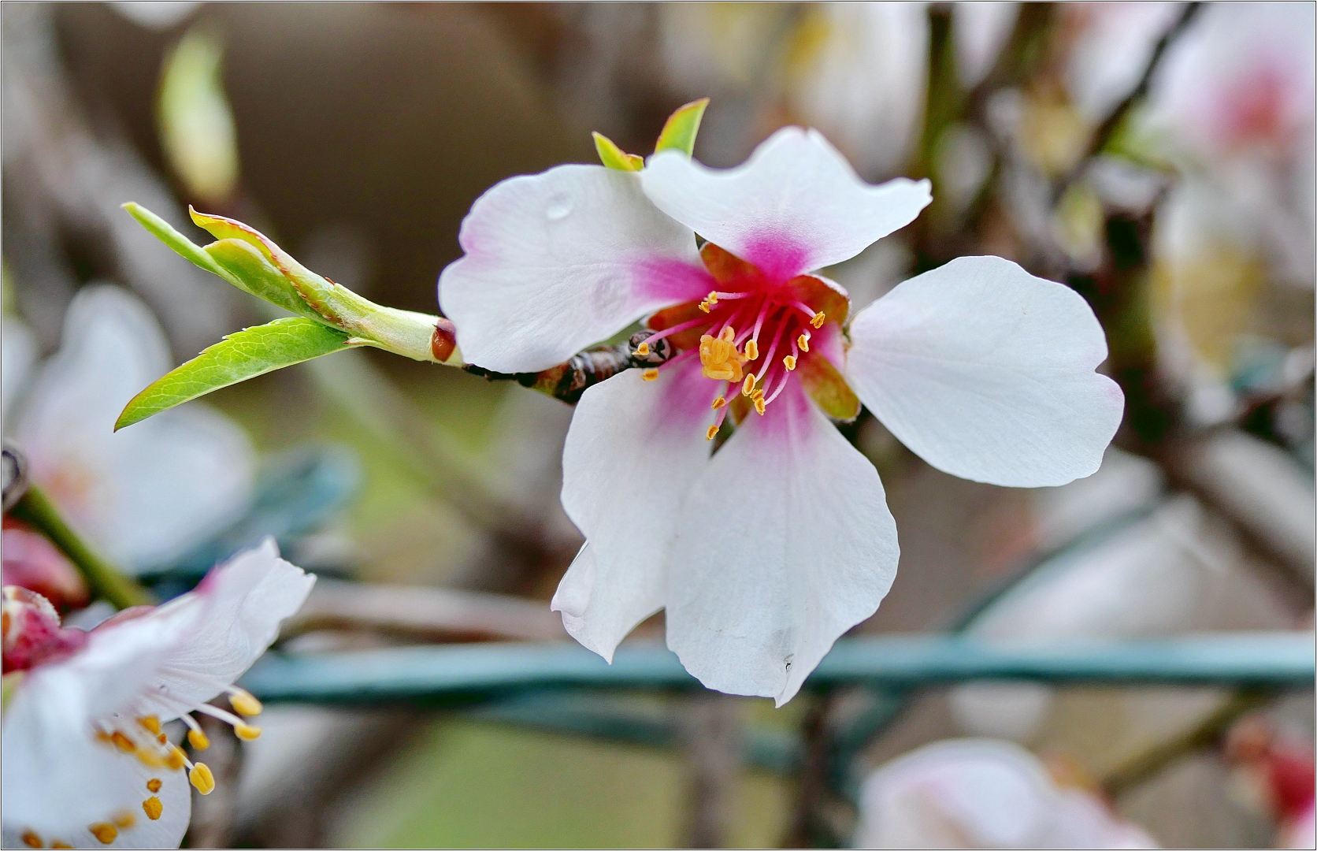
What's the camera's distance to the pointed green leaf seen at x=236, y=364?
A) 2.7 inches
B) 1.6 inches
A)
How far does the cluster of stamens seen at x=744, y=345 lie from the point of view of this shot?
A) 1.9 inches
B) 3.5 inches
B)
What distance is the spot at x=873, y=572 from the camera at?
A) 3.1 inches
B) 2.1 inches
C) 1.5 inches
A)
Where along the depth axis is the white flower petal seen at x=776, y=554, counting from the camera?
A) 30.2 inches
B) 14.3 inches
C) 6.8 inches
D) 3.2 inches
D)
Tell me if the spot at x=713, y=548 is nearer to the camera than 6 inches.
A) No
B) Yes
B)
Depth to the spot at x=406, y=338, please.
A) 7.5 inches
B) 2.8 inches
C) 4.6 inches
B)
What depth would a depth sensor at the camera report for the spot at x=816, y=626?
A) 3.0 inches
B) 4.8 inches
C) 7.7 inches
D) 12.1 inches
A)
Not the pixel distance, the real one: how far is the white flower petal seen at x=776, y=554 from the cluster of stamens seen at x=744, y=345?
0.6 inches.
